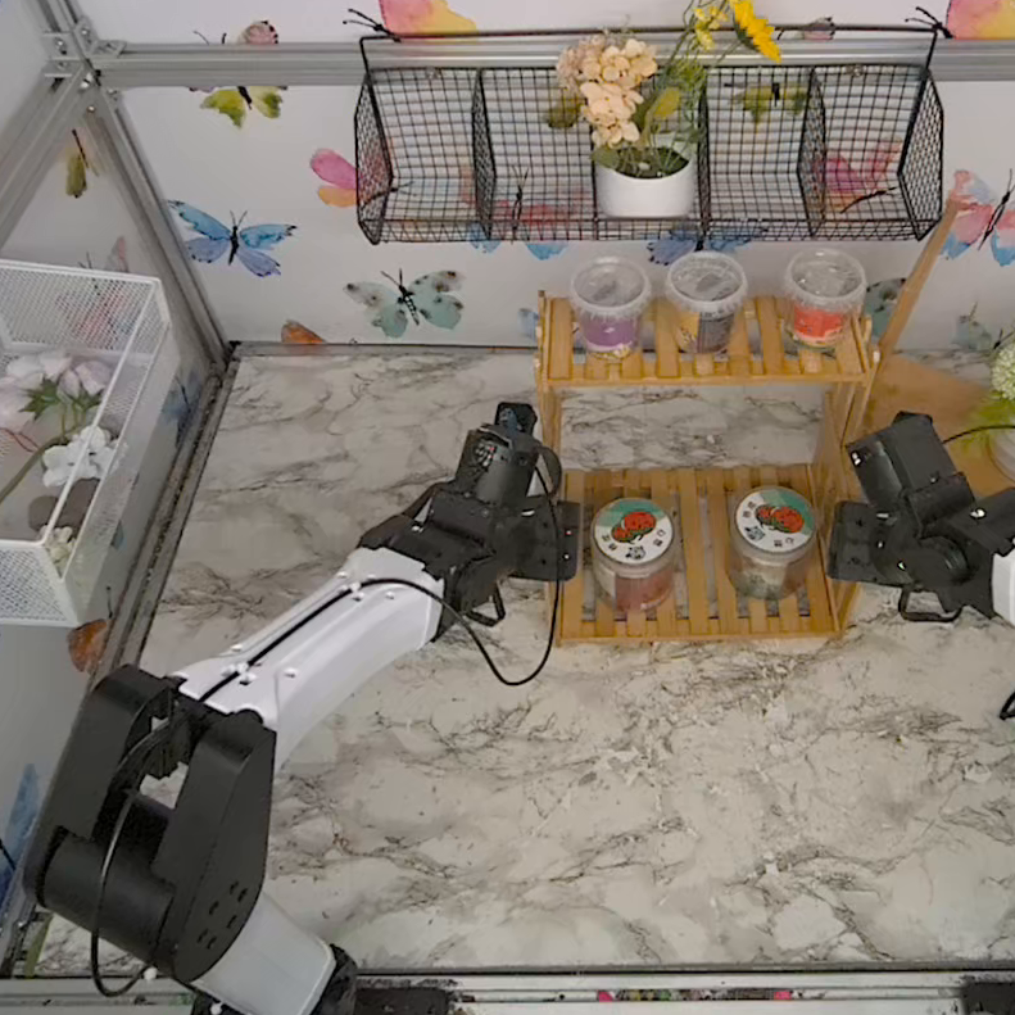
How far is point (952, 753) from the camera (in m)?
0.906
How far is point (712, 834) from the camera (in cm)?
85.8
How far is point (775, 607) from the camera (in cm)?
97.4
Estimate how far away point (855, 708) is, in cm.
93.5
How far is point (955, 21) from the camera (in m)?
0.953
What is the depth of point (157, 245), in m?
1.101
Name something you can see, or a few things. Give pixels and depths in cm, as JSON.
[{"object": "purple seed jar", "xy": [608, 294], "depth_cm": 80.5}, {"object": "dark seed jar", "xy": [710, 284], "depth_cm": 81.6}, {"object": "left strawberry lid jar", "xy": [630, 539], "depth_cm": 92.5}, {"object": "white pot beige yellow flowers", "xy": [638, 99], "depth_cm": 83.8}, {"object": "pink white artificial flower", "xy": [39, 397], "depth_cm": 75.6}]
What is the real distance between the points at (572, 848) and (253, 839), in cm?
44.0
